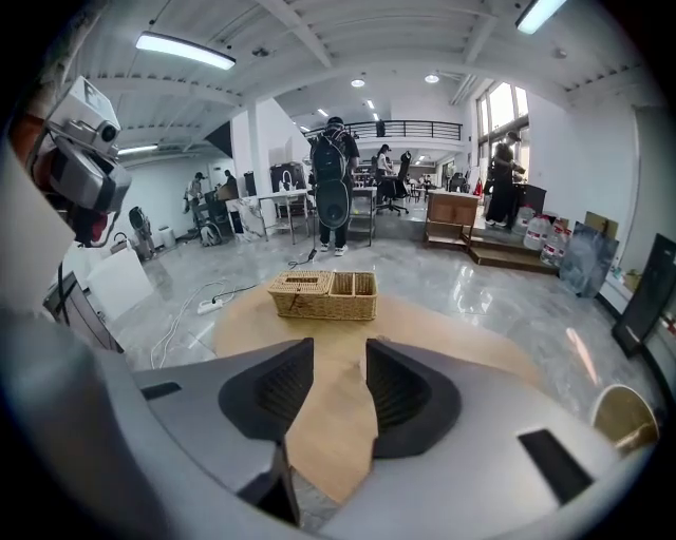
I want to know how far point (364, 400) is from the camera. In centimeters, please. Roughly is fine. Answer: 26 centimeters.
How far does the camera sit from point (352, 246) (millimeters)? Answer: 2265 millimeters.
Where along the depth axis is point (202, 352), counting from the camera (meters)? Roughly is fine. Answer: 0.77 meters.
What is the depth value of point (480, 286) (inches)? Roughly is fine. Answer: 50 inches.
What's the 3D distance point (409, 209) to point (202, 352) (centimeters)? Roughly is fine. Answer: 392 centimeters.
